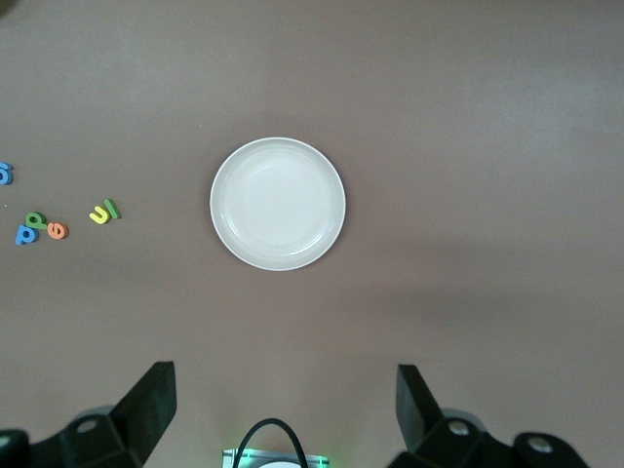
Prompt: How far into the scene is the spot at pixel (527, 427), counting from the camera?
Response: 67.3cm

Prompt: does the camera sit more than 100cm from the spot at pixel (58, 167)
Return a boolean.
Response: false

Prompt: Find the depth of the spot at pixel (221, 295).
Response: 61.4cm

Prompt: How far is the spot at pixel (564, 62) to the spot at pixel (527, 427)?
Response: 60.9cm

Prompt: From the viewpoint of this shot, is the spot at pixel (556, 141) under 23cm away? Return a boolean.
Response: false

